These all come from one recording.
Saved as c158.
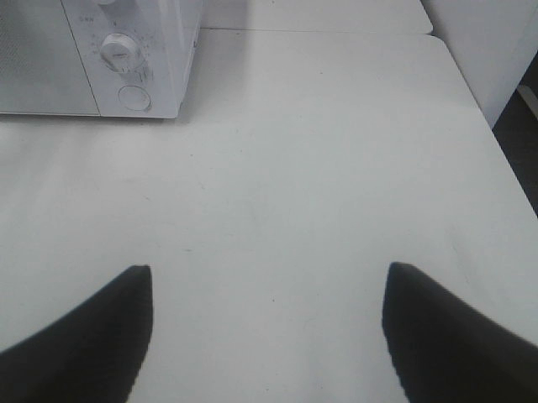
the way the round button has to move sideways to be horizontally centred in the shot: right.
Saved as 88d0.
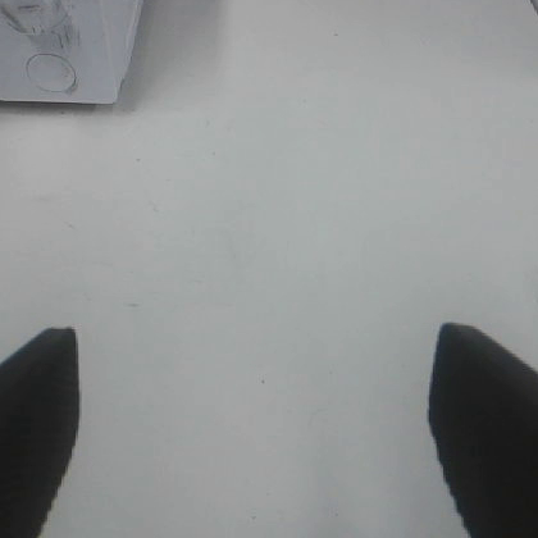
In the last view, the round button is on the left.
